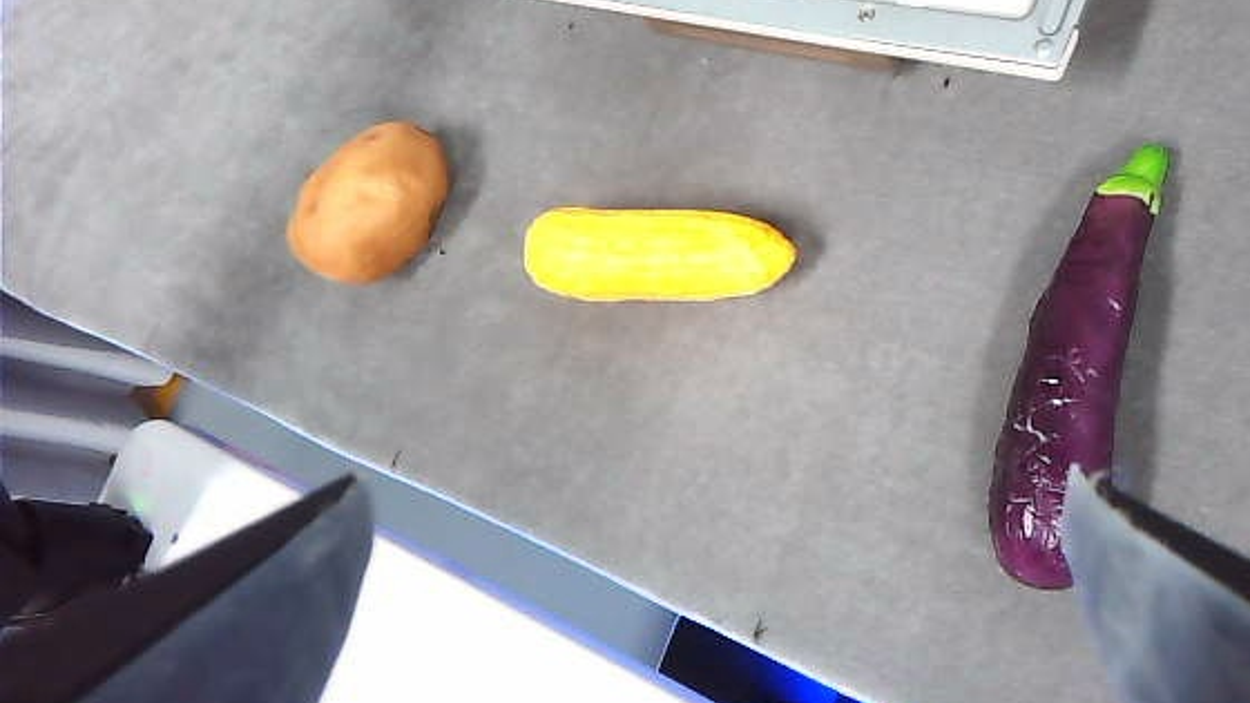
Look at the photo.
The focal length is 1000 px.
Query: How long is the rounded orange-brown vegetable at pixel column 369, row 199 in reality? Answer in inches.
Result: 3.7 inches
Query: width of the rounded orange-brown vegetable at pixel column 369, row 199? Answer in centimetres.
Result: 6.6 centimetres
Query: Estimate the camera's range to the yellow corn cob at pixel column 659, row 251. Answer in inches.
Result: 17.4 inches
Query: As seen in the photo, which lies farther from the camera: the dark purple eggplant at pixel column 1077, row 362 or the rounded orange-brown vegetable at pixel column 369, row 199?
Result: the rounded orange-brown vegetable
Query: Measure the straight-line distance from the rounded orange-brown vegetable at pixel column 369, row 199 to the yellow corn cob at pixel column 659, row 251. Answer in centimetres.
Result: 16.8 centimetres
